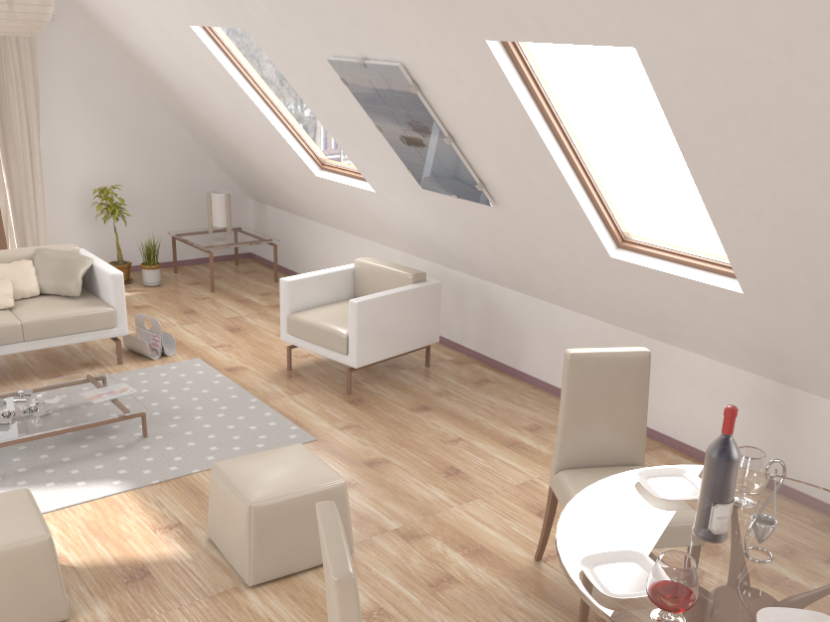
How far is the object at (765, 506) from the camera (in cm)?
258.6
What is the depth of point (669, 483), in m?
3.007
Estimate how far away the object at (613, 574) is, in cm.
248.5
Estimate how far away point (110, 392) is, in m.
5.025
